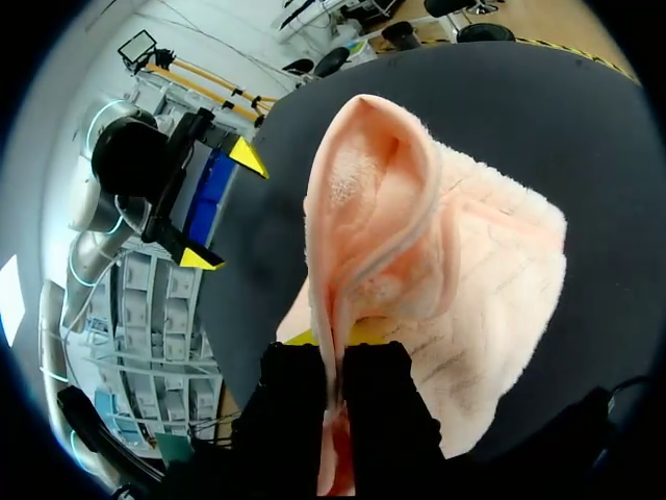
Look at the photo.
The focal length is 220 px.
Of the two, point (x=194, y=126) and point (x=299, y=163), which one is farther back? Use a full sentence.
Checking point (x=194, y=126) against point (x=299, y=163), the farther from the camera turns out to be point (x=299, y=163).

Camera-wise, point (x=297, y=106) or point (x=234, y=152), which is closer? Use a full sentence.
The nearer to the camera, of point (x=297, y=106) and point (x=234, y=152), is point (x=234, y=152).

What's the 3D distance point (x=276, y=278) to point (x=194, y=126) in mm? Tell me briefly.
The Euclidean distance from point (x=276, y=278) to point (x=194, y=126) measures 218mm.

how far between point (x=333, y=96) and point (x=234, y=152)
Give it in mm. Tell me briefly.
The distance from point (x=333, y=96) to point (x=234, y=152) is 230mm.

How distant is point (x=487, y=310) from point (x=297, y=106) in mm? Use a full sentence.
The segment joining point (x=297, y=106) and point (x=487, y=310) has a length of 457mm.

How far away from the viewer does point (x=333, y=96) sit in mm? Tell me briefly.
The depth at point (x=333, y=96) is 298mm.

